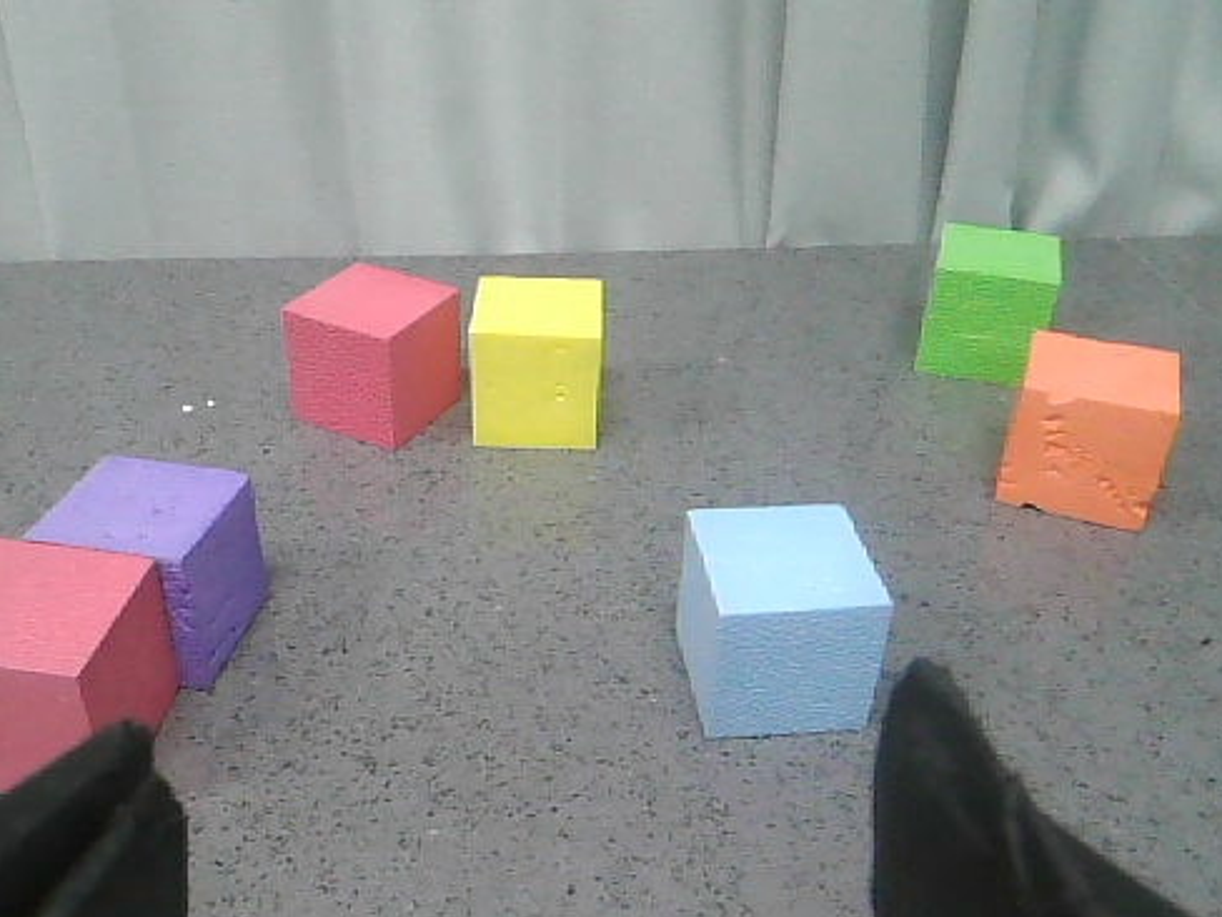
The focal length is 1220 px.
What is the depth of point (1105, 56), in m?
0.744
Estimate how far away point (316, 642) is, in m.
0.476
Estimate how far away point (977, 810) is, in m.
0.095
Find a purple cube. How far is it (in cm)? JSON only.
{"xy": [186, 514], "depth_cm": 44.1}
